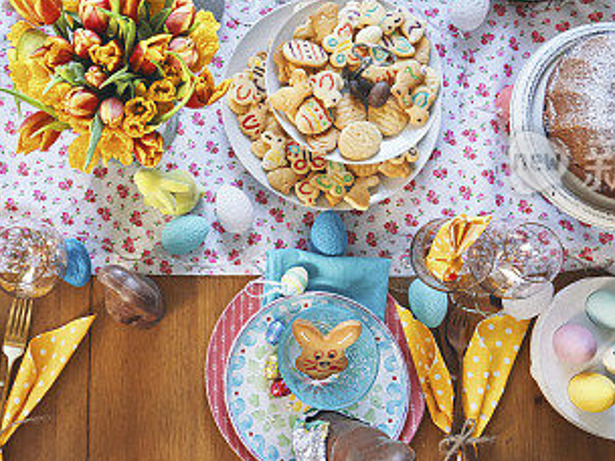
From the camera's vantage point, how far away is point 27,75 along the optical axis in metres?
1.02

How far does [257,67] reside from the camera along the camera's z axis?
1337 mm

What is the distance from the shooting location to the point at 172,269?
1366 mm

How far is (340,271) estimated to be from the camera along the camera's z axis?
136cm

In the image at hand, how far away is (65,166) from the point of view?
1.36 m

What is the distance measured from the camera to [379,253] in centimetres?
142

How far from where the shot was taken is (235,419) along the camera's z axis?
4.37 ft

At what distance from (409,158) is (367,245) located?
0.46 feet

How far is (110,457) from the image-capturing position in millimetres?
1327

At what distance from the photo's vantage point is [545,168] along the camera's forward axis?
1.39m

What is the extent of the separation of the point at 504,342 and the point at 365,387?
8.8 inches

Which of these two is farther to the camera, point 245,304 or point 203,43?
point 245,304

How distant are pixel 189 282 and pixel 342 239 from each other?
0.23m

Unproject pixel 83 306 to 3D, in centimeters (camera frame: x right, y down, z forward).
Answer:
(-32, 11, 135)

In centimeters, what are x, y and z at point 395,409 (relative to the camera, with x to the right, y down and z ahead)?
(12, 25, 138)

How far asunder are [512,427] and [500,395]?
2.0 inches

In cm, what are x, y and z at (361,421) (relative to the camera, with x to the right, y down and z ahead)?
(7, 26, 135)

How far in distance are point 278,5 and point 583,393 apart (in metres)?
0.69

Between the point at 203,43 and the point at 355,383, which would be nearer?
the point at 203,43

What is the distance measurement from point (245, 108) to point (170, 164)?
0.14 meters
